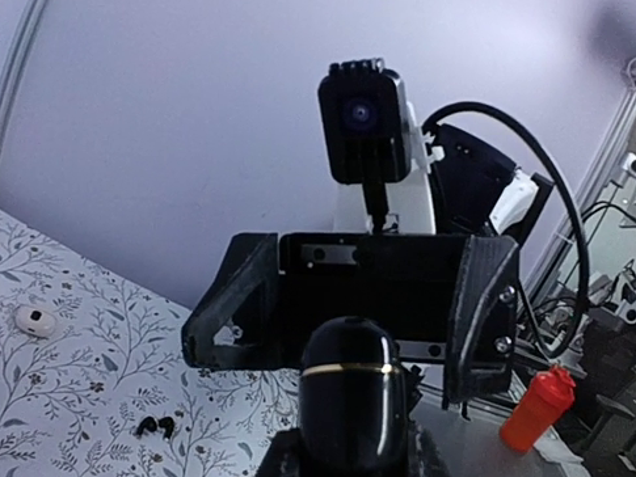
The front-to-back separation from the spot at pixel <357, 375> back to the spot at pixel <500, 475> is five hundred fifty-one millimetres.
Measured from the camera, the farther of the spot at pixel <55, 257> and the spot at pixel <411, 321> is the spot at pixel <55, 257>.
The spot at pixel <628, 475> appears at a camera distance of two thousand two hundred fourteen millimetres.
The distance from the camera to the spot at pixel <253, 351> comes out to one hundred ninety-one millimetres.
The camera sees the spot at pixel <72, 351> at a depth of four hundred ninety-four millimetres.
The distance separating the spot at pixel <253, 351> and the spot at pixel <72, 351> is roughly four hundred twenty-three millimetres.
